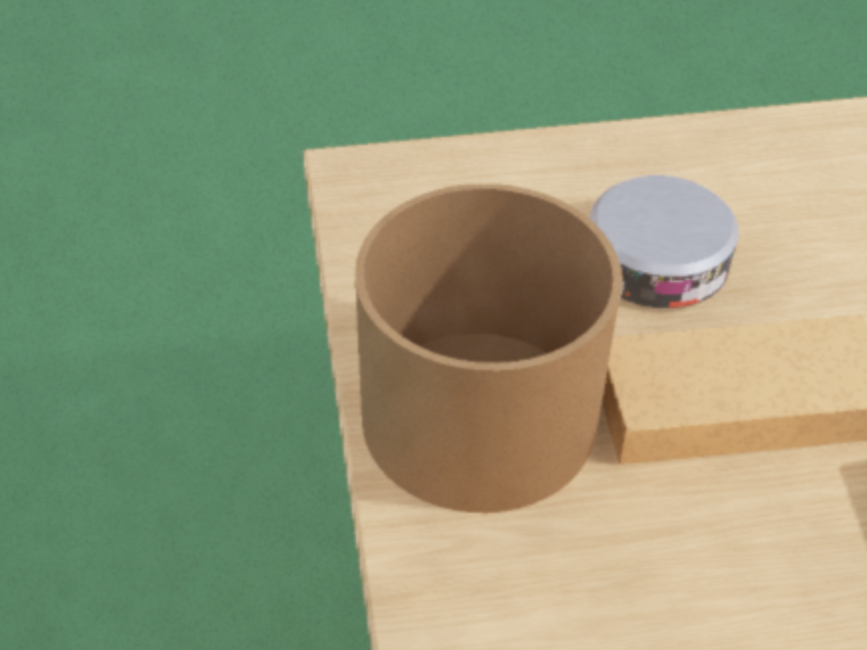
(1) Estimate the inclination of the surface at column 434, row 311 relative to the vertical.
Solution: 0°.
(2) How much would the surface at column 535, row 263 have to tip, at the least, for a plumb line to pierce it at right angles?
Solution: 90°.
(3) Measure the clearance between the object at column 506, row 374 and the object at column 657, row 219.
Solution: 6 cm.
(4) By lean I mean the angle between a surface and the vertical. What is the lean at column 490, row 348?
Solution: 90°.
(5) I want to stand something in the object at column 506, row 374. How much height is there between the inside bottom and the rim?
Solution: 11 cm.
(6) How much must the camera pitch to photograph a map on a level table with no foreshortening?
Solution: 44°.
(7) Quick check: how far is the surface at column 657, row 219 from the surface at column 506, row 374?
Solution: 22 cm.
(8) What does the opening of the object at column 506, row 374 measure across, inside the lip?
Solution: 12 cm.
